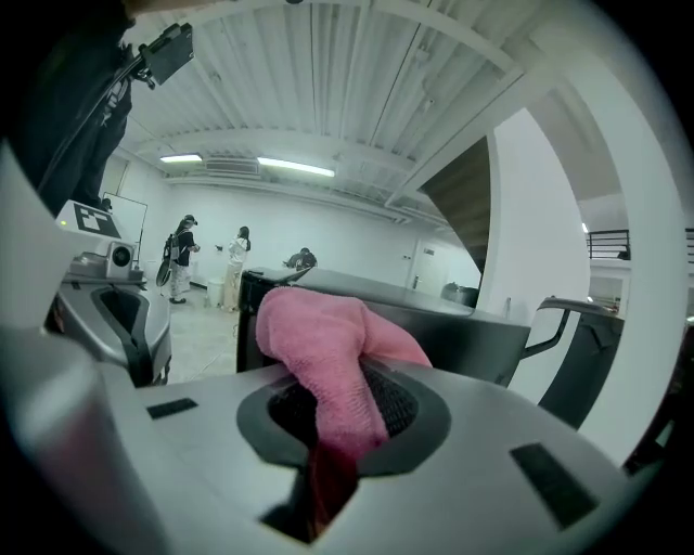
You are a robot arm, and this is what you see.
Judging by eye, the point at (260, 216) is 338 centimetres from the camera.
Looking through the camera, the point at (393, 181) is about 258 centimetres away.
With the point at (198, 321) set to zero depth, the point at (232, 184) sits at 86 centimetres.
The depth of the point at (318, 191) is 324 centimetres.
The range from the camera to the point at (267, 256) is 346 centimetres.
